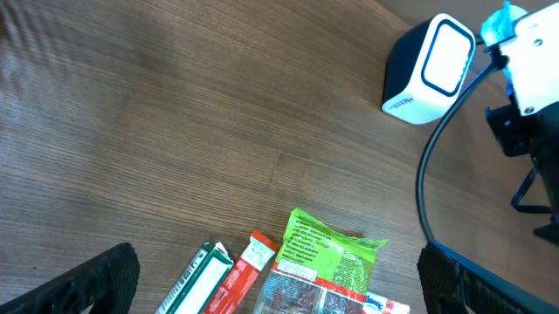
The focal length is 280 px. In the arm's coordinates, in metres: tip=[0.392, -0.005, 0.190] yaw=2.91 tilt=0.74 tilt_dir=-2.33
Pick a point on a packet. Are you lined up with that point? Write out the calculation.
Packet: at (319, 277)
Going straight down, the gripper lands at: (191, 221)
Gap right in the image ~ 0.137 m
Gap up in the image ~ -0.061 m
Image right, in the arm's axes = (cos(yaw), sin(yaw)) = (cos(2.91), sin(2.91)) = (-0.973, 0.230)
Image up, in the arm's axes = (-sin(yaw), cos(yaw)) = (-0.230, -0.973)
Move = gap right * image right + gap up * image up = 0.137 * (-0.973, 0.230) + (-0.061) * (-0.230, -0.973) = (-0.119, 0.091) m
Target = tip + move = (0.392, -0.005) + (-0.119, 0.091) = (0.273, 0.086) m
Distance to move = sqrt((-0.119)**2 + 0.091**2) = 0.150 m
Lined up (within 0.02 m)? 0.150 >= 0.02, so no
